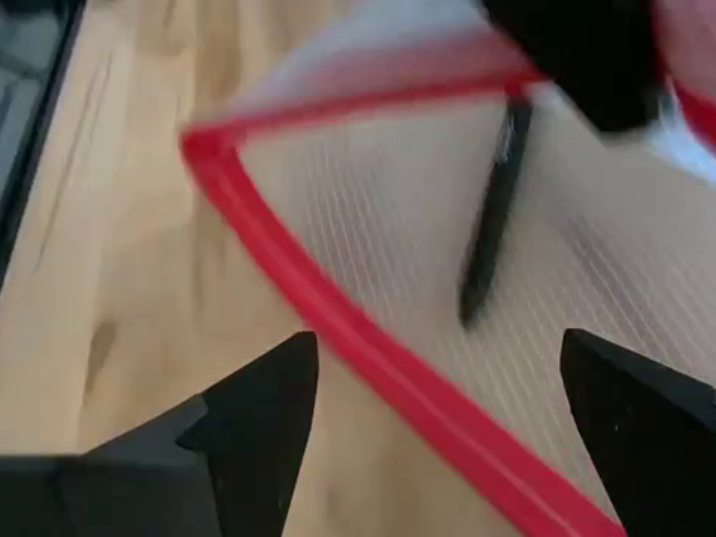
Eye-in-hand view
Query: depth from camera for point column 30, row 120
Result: approx. 32.7 cm
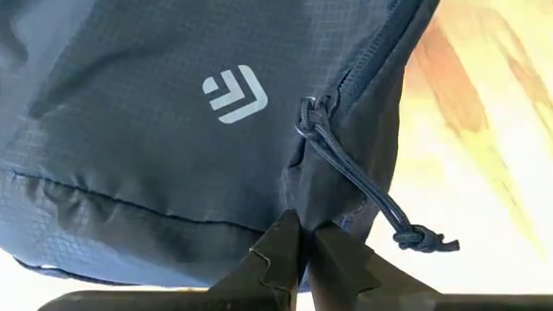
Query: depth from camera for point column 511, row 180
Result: approx. 23.2 cm
